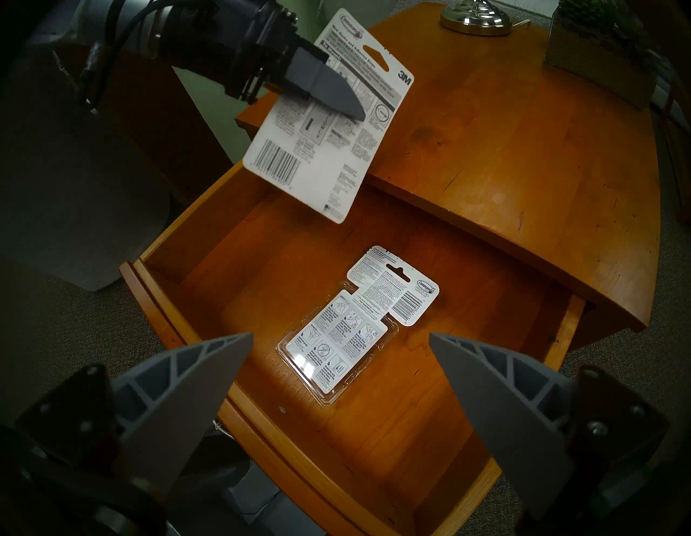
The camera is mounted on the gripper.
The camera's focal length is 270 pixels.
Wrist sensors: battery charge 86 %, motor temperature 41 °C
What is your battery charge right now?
It's 86 %.
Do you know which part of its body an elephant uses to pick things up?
An elephant uses its trunk to pick things up.
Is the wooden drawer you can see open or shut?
The wooden drawer is open.
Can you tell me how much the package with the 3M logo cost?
I can't tell what it cost, because no price can be made out in the photo.
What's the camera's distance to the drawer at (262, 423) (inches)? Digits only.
8.2
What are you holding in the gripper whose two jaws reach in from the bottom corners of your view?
I'm not holding anything in that gripper; its jaws are apart and empty.
